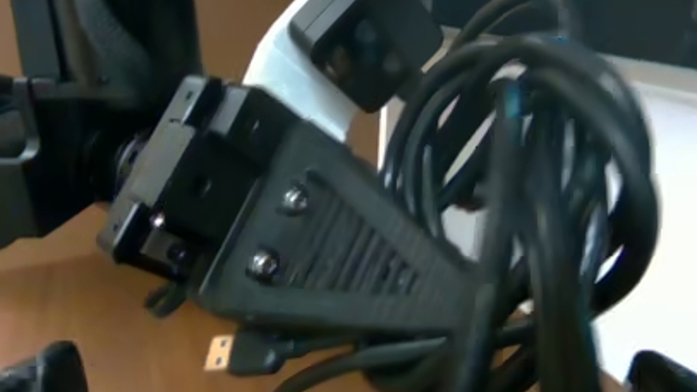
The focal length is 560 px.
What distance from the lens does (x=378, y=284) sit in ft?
0.50

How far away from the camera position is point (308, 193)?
16.8 cm

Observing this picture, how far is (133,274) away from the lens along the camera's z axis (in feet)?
3.07

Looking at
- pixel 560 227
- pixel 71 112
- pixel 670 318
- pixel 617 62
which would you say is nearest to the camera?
pixel 560 227

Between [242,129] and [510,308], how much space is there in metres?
0.09

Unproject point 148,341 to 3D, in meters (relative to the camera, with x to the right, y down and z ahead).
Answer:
(-0.274, 0.198, 0.776)

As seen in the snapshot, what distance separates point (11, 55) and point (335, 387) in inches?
25.94

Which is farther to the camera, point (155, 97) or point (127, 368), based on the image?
point (127, 368)

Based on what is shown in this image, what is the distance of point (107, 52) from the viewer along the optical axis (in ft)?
0.70

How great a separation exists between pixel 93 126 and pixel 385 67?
120mm

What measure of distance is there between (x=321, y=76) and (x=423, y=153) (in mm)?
59

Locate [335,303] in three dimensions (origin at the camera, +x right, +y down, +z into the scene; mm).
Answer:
(-3, 30, 156)

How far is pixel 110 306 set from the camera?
2.788ft

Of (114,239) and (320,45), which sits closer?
(114,239)

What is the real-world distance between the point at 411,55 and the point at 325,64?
0.111 feet

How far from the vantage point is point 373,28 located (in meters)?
0.20

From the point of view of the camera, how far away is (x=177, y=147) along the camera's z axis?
6.55 inches

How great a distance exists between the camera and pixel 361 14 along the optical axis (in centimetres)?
19.2

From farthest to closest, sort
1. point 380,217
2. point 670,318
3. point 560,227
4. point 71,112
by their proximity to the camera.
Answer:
point 670,318, point 71,112, point 380,217, point 560,227

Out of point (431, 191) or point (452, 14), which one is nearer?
point (431, 191)

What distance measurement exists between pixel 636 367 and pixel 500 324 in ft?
0.10

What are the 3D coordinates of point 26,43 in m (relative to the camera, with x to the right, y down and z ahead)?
(-0.133, -0.063, 0.230)

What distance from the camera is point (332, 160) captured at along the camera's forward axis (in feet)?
0.55
